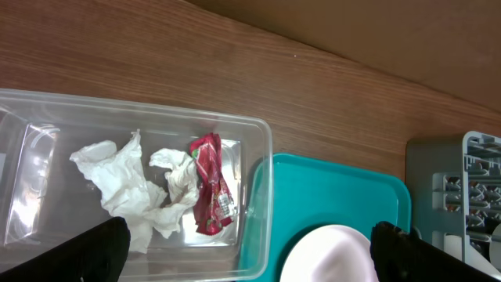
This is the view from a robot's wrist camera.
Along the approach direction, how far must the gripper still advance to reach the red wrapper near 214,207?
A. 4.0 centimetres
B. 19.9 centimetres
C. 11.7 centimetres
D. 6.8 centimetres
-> B. 19.9 centimetres
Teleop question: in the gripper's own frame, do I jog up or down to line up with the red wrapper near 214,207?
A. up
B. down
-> B. down
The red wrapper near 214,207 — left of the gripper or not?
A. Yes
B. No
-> A. Yes
